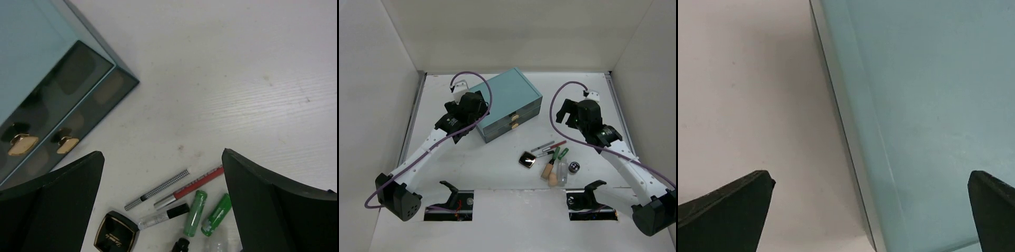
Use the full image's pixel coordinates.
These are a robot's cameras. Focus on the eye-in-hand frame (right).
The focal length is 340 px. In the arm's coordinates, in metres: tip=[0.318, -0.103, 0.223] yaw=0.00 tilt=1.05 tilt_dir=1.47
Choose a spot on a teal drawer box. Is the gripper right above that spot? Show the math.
Teal drawer box: at (990, 76)
Going straight down, the gripper lands at: (863, 182)
Gap right in the image ≈ 0.085 m
Gap up in the image ≈ 0.070 m
Image right, in the arm's axes = (cos(yaw), sin(yaw)) = (cos(0.00), sin(0.00)) = (1.000, 0.000)
Image up, in the arm's axes = (-sin(yaw), cos(yaw)) = (0.000, 1.000)
Move = gap right × image right + gap up × image up = 0.085 × (1.000, 0.000) + 0.070 × (0.000, 1.000) = (0.085, 0.070) m
New position = tip + move = (0.318, -0.103) + (0.085, 0.070) = (0.403, -0.033) m
Length of the move = √(0.085² + 0.070²) = 0.110 m
Lined up (within 0.02 m)? 0.110 ≥ 0.02, so no
